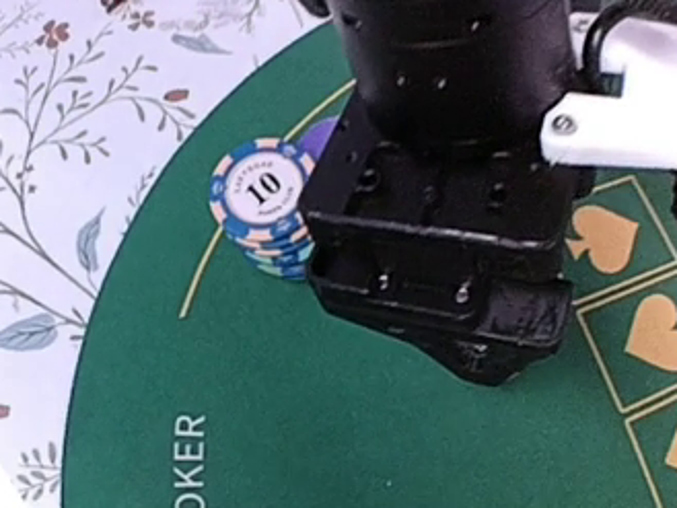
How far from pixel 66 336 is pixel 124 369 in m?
0.029

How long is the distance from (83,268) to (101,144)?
0.059 meters

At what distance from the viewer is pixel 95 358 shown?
0.249 meters

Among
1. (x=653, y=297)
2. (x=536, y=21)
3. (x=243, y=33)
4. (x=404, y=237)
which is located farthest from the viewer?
(x=243, y=33)

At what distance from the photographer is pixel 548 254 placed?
151 mm

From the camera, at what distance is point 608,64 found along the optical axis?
6.71 inches

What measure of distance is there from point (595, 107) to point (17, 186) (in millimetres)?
236

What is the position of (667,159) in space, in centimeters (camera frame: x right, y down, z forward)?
(7.9, -2.4, 15.6)

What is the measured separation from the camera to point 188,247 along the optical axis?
0.269m

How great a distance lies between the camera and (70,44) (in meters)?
0.317

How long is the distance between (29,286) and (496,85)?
20.1cm

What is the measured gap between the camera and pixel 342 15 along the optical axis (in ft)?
0.485

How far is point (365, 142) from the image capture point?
0.593 feet

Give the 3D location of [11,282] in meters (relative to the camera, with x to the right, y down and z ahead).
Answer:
(-0.133, 0.010, 0.264)

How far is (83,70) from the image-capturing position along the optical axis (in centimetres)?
31.0

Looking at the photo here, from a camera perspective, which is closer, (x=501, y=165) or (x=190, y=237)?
(x=501, y=165)

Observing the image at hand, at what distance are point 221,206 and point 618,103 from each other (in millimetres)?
141

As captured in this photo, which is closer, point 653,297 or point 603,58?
point 603,58

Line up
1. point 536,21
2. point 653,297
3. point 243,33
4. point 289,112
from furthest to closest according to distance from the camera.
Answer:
point 243,33 > point 289,112 > point 653,297 > point 536,21

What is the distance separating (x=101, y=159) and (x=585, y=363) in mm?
214

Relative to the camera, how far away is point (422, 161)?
0.171 meters

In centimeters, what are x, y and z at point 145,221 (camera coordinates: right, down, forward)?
(-7.7, -1.4, 27.3)

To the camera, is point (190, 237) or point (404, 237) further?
point (190, 237)
